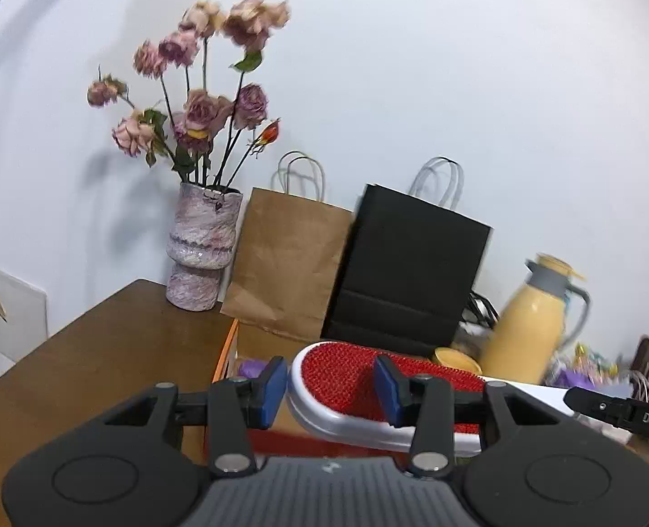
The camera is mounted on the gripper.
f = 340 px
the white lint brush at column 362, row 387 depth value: 14.0 centimeters
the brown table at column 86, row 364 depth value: 36.0 centimeters
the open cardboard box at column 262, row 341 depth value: 50.7 centimeters
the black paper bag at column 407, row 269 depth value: 61.0 centimeters
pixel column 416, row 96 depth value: 64.1 centimeters
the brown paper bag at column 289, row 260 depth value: 64.4 centimeters
